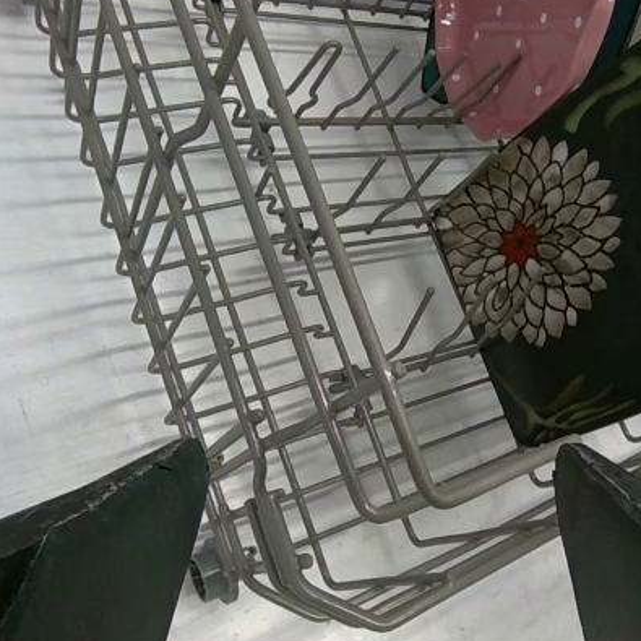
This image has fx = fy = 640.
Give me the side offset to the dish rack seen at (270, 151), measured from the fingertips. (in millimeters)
For the dish rack seen at (270, 151): 83mm to the left.
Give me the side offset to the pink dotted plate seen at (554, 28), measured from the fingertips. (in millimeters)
For the pink dotted plate seen at (554, 28): 100mm to the right.
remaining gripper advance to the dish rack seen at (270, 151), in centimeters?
Still 30.2cm.
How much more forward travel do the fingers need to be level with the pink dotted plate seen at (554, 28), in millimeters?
Around 347mm forward.
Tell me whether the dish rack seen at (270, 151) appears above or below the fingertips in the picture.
The dish rack seen at (270, 151) appears above the fingertips in the picture.
